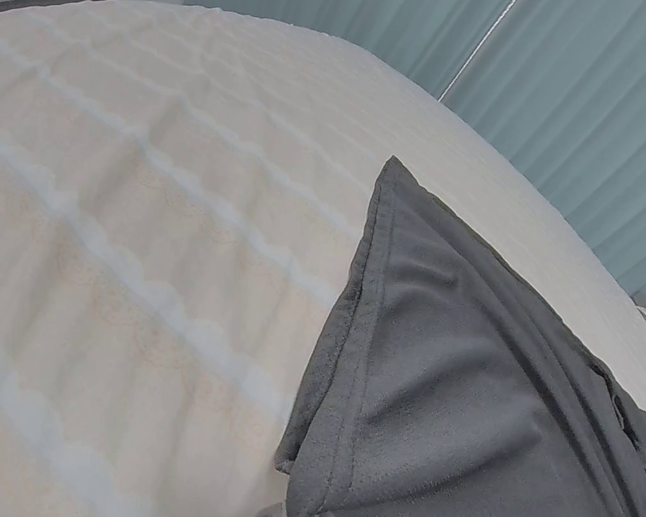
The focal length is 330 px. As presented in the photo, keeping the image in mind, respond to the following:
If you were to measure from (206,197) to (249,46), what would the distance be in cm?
43.2

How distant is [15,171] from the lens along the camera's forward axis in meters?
0.149

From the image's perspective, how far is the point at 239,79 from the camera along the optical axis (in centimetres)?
37.6

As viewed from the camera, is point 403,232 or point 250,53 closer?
point 403,232

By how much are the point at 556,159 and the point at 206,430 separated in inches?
68.43

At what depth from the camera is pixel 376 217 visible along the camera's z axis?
0.286 metres

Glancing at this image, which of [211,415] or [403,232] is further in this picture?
[403,232]

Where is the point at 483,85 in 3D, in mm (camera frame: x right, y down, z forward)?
(707, -793, 1396)

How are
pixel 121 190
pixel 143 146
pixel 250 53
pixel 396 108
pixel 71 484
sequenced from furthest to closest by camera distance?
pixel 396 108
pixel 250 53
pixel 143 146
pixel 121 190
pixel 71 484

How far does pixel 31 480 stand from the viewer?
7.4 cm

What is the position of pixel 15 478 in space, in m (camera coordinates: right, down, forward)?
(-0.110, 0.072, 0.071)

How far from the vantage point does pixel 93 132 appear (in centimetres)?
19.9

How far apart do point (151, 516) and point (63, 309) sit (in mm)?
94

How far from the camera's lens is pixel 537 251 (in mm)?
535

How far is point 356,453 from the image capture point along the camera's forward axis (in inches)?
5.00

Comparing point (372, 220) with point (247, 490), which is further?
point (372, 220)

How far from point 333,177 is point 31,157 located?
0.232 meters

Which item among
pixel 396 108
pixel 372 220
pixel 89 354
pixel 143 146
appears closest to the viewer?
pixel 89 354

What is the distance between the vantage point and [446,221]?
33.9 centimetres

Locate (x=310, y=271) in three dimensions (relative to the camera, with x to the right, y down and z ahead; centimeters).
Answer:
(-0.8, 0.8, 20.6)

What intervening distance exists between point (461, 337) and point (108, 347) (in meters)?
0.218

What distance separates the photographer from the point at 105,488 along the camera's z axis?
0.274 feet

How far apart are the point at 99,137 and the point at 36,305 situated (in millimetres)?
137
